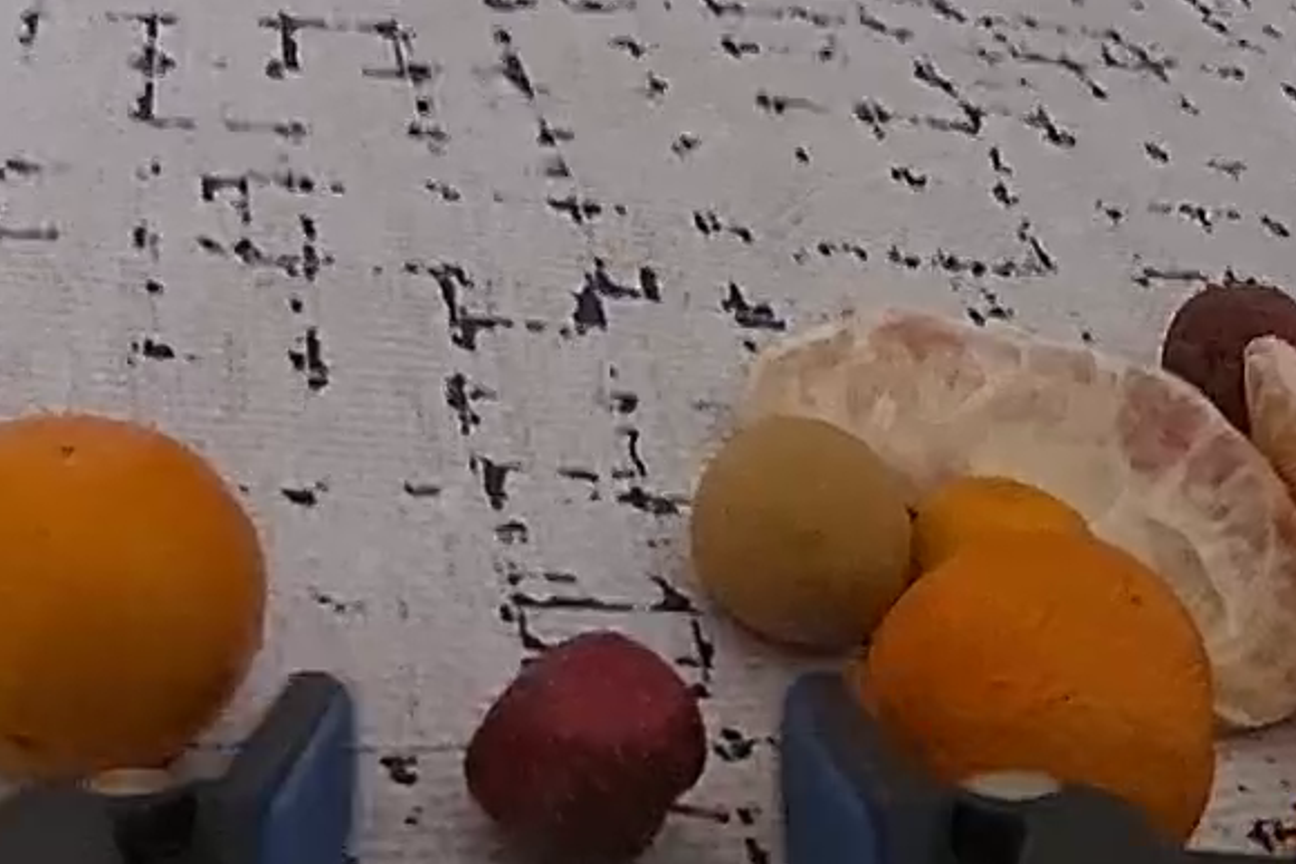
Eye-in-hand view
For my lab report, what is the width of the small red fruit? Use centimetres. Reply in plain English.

The estimated width of the small red fruit is 2.1 centimetres.

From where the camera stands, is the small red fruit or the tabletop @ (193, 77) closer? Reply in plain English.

Between the small red fruit and the tabletop, the lens is nearest to the small red fruit.

